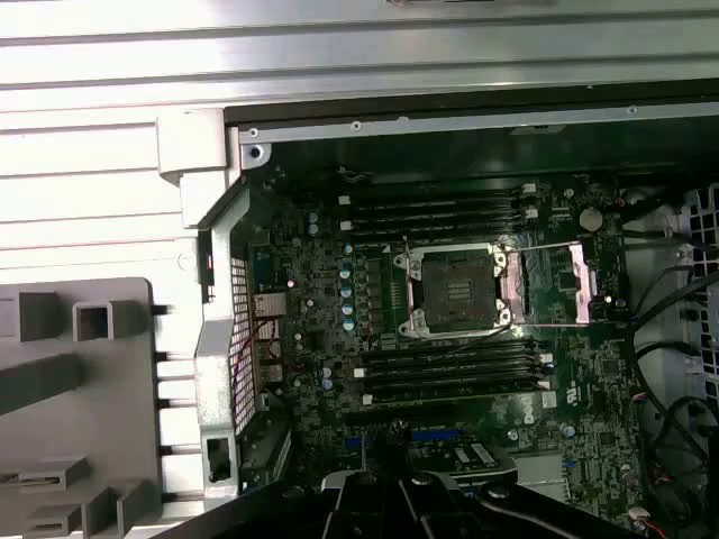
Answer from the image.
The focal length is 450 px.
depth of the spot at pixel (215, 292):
22.6 cm.
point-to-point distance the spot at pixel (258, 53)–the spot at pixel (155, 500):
39.2 cm.
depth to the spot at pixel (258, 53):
38.5 cm.
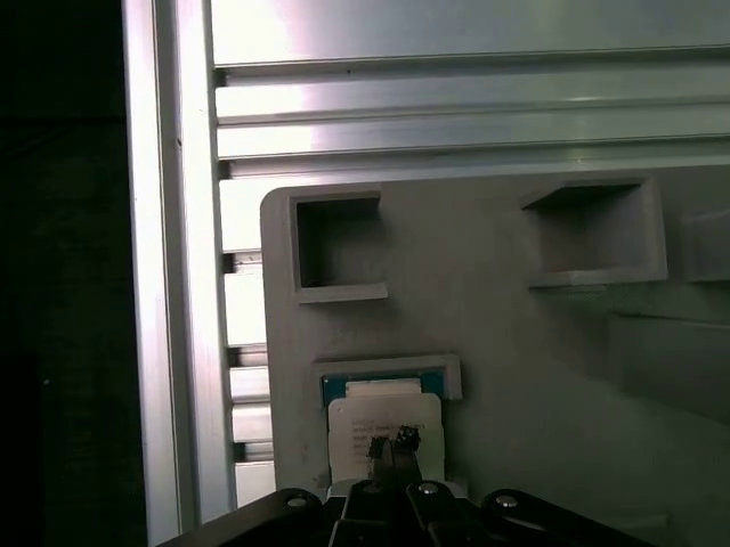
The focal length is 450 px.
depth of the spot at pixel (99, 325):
102.0 cm.
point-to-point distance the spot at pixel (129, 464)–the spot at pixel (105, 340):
28.6 cm.
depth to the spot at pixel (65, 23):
102.0 cm.
